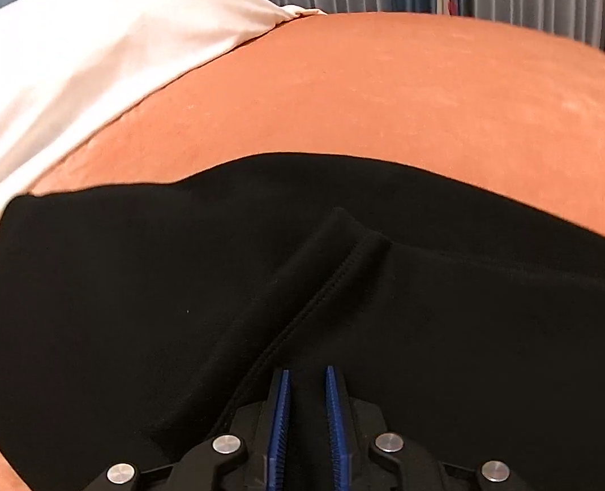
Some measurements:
d_depth(pixel <461, 67>, pixel <406, 162>): 18.3 cm.
d_depth(pixel <36, 309>, pixel <298, 426>): 6.4 cm.
d_depth(pixel <350, 90>, pixel <228, 440>): 29.9 cm.
pixel <339, 449> range from camera: 7.0 cm.
Euclidean distance pixel <461, 67> to pixel <228, 440>: 52.5 cm.
